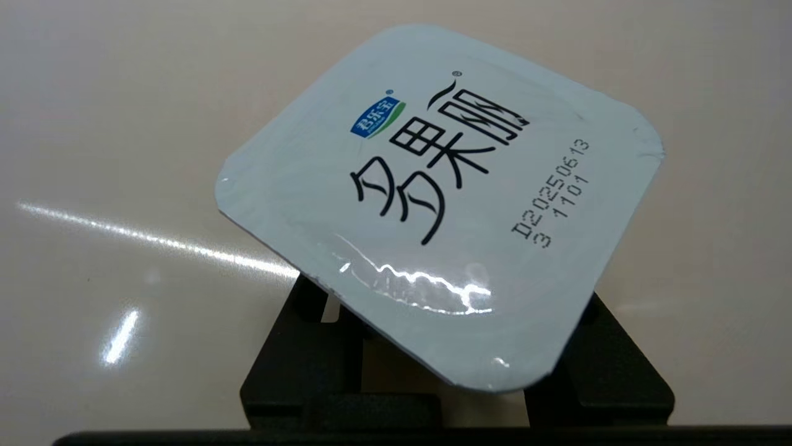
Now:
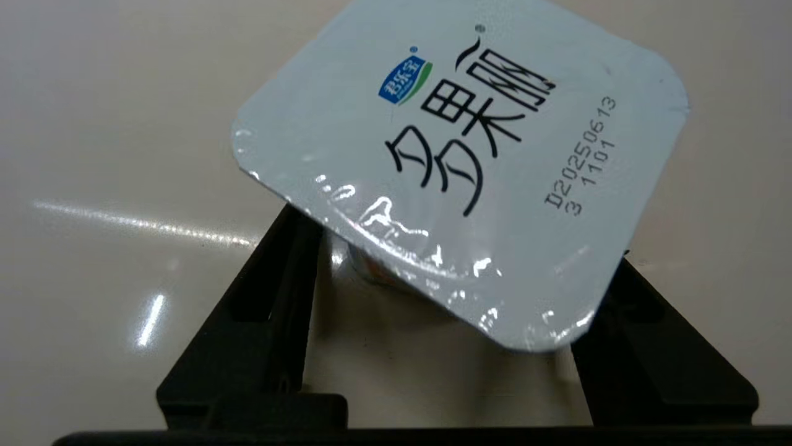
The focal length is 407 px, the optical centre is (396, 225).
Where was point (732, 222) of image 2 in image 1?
[763, 240]
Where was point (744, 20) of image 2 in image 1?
[763, 73]
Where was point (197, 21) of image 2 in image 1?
[291, 33]
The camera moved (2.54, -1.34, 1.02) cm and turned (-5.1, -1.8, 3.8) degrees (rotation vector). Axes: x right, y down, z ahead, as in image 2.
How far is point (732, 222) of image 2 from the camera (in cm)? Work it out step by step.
Match in image 1: (763, 240)
Lens distortion: small
With the camera's turn undone = (763, 240) rotated by (5.1, 1.8, -3.8) degrees = (787, 178)
Parallax in x = 787 - 732 = 55 px
Pixels from centre = 787 - 396 = 391 px
Depth = (focal length * move right - pixels from centre * move ahead) / parallax = (407 * 2.54 - 391 * 1.02) / 55 = (1033.78 - 398.82) / 55 = 634.96 / 55 = 11.5 cm
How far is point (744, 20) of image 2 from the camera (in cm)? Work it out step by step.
Match in image 1: (763, 73)
Lens distortion: small
With the camera's turn undone = (763, 73) rotated by (5.1, 1.8, -3.8) degrees = (790, -2)
Parallax in x = 790 - 744 = 46 px
Pixels from centre = 790 - 396 = 394 px
Depth = (focal length * move right - pixels from centre * move ahead) / parallax = (407 * 2.54 - 394 * 1.02) / 46 = (1033.78 - 401.88) / 46 = 631.9 / 46 = 13.7 cm
